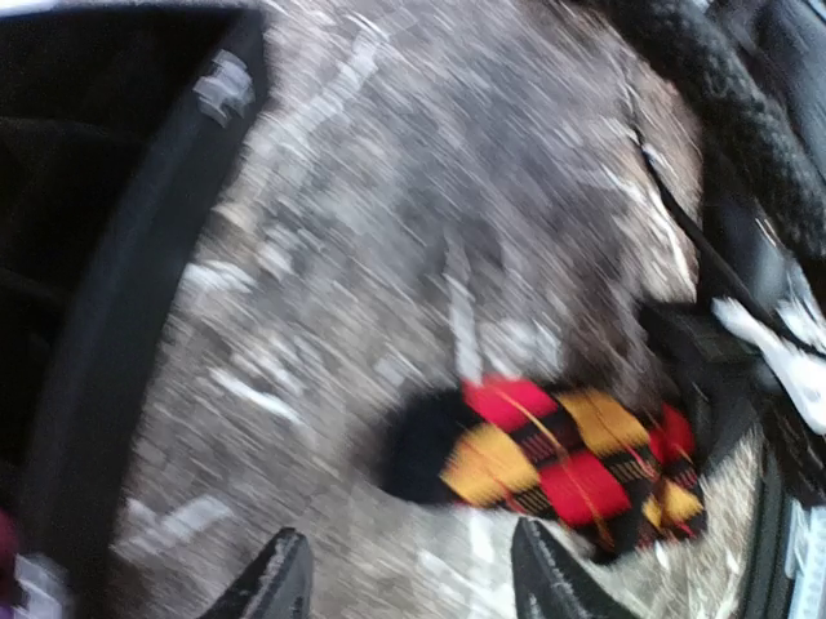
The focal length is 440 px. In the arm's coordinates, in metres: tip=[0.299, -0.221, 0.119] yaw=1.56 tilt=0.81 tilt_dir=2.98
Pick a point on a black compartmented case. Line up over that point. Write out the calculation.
Black compartmented case: at (130, 103)
Spot straight below the gripper: (376, 513)
Gap right in the image ≈ -0.158 m
Gap up in the image ≈ 0.215 m
Image right, in the arm's axes = (cos(yaw), sin(yaw)) = (cos(1.56), sin(1.56)) = (0.011, 1.000)
Image up, in the arm's axes = (-sin(yaw), cos(yaw)) = (-1.000, 0.011)
Move = gap right · image right + gap up · image up = -0.158 · (0.011, 1.000) + 0.215 · (-1.000, 0.011) = (-0.217, -0.156) m
Goal = tip + move = (0.299, -0.221) + (-0.217, -0.156) = (0.082, -0.377) m
Distance to move = √((-0.217)² + (-0.156)²) = 0.267 m
Lined up before the move (within 0.02 m)? 0.267 ≥ 0.02, so no
